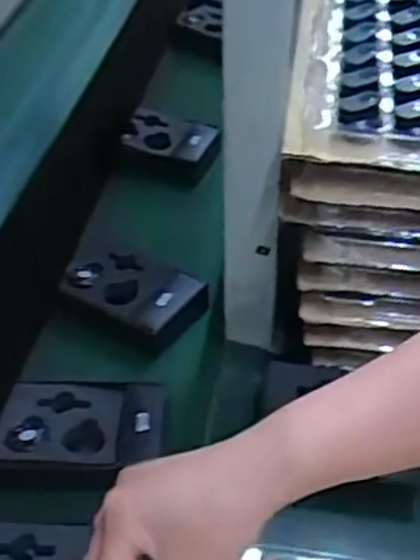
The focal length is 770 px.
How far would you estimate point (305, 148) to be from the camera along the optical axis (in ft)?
1.602

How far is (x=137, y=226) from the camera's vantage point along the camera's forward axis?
81.5 cm

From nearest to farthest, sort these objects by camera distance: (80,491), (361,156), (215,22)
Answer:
(361,156), (80,491), (215,22)

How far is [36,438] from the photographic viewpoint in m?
0.563

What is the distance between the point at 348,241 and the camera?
0.527 metres

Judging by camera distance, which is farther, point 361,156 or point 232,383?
point 232,383

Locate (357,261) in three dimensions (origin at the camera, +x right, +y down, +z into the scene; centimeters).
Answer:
(10.4, -1.3, 53.7)

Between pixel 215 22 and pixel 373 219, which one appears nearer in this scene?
pixel 373 219

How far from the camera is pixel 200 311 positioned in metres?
0.690

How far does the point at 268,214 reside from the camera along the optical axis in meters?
0.573

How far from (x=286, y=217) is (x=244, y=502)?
22.2 cm

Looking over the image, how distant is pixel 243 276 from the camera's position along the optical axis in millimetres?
610

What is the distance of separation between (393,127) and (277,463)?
23.5cm

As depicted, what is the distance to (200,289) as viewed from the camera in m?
0.694

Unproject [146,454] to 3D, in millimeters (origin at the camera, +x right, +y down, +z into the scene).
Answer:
(-47, 131, 575)

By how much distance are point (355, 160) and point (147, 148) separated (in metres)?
0.456

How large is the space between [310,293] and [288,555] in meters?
0.185

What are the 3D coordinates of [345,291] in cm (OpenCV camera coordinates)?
(9.8, 0.8, 55.2)

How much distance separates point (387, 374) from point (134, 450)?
0.854 ft

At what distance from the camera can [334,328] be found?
56.8 centimetres

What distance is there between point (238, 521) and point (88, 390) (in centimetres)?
25.5

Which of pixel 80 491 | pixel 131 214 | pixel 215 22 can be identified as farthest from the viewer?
pixel 215 22

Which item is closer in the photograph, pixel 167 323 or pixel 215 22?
pixel 167 323
